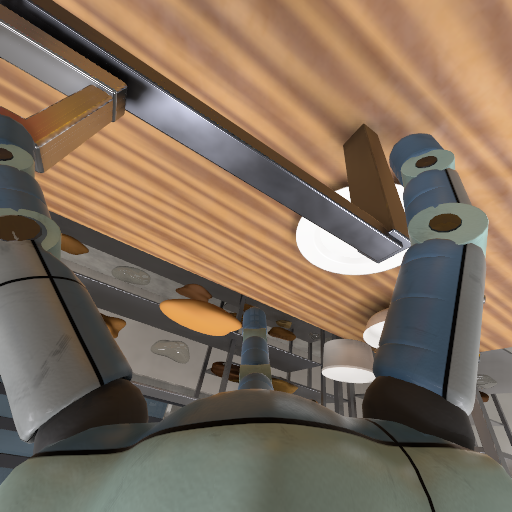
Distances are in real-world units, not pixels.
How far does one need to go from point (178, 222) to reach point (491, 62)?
1.838ft

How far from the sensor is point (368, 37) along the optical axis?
10.70 inches

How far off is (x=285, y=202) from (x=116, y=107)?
0.125 meters

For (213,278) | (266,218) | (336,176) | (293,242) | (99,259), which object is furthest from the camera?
(99,259)

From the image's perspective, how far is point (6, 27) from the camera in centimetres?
11.2

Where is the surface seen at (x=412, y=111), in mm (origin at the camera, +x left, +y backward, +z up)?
(-211, -319, 195)

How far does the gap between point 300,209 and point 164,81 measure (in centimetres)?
12.6

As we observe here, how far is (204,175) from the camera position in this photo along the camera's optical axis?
17.77 inches

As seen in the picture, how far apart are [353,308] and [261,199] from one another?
48.2cm

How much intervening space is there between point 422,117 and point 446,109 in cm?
2.7

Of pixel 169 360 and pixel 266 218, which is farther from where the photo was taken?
pixel 169 360

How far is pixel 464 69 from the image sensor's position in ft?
0.916

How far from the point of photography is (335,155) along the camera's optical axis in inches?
15.02

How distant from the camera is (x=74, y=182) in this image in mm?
520

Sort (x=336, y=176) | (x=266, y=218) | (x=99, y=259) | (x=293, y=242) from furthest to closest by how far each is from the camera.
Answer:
(x=99, y=259) → (x=293, y=242) → (x=266, y=218) → (x=336, y=176)

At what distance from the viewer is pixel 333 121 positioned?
34.4 centimetres

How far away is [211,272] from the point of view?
0.711m

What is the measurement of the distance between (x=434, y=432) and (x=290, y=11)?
0.380 m

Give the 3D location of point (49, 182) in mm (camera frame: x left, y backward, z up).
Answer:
(466, -533, 166)

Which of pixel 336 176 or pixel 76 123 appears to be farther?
pixel 336 176

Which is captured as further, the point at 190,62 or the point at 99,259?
the point at 99,259

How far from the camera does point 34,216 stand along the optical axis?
64 millimetres

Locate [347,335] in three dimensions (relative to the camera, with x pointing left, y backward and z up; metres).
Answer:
(-0.346, -0.895, -0.301)
